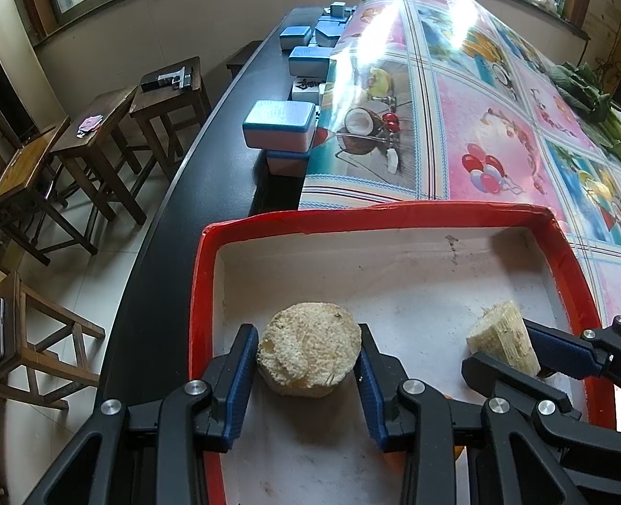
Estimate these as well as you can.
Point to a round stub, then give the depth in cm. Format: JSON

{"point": [310, 349], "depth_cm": 9.8}

